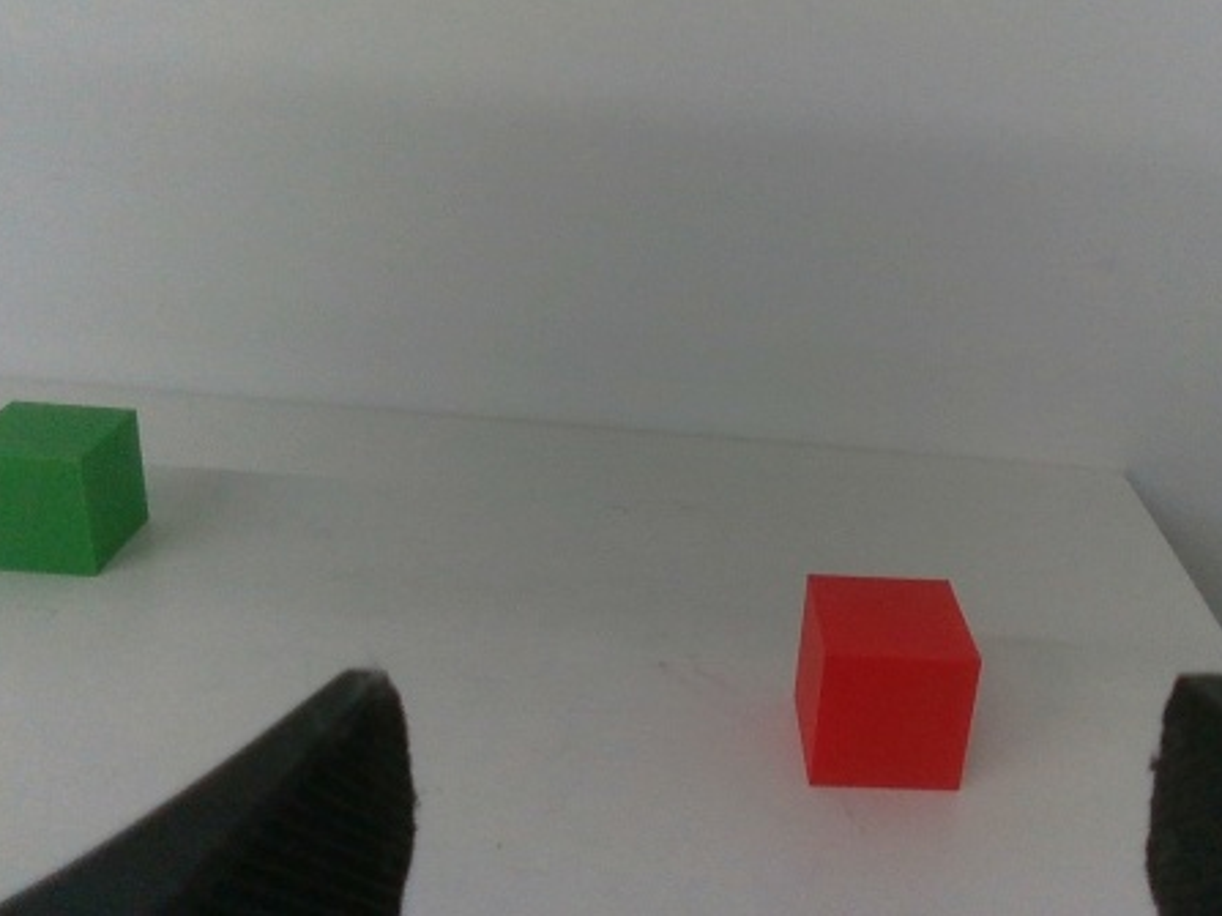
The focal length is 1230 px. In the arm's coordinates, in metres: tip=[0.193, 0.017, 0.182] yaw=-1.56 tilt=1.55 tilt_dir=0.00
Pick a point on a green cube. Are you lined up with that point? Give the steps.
Green cube: at (47, 482)
Spot straight below the gripper: below the picture
Gap right in the picture ≈ -0.245 m
Gap up in the picture ≈ 0.327 m
Picture right, in the arm's axes = (cos(yaw), sin(yaw)) = (cos(-1.56), sin(-1.56)) = (0.011, -1.000)
Picture up, in the arm's axes = (-sin(yaw), cos(yaw)) = (1.000, 0.011)
Move = gap right × picture right + gap up × picture up = -0.245 × (0.011, -1.000) + 0.327 × (1.000, 0.011) = (0.324, 0.249) m
New position = tip + move = (0.193, 0.017) + (0.324, 0.249) = (0.517, 0.266) m
Distance to move = √(0.324² + 0.249²) = 0.409 m
Lined up (within 0.02 m)? 0.409 ≥ 0.02, so no
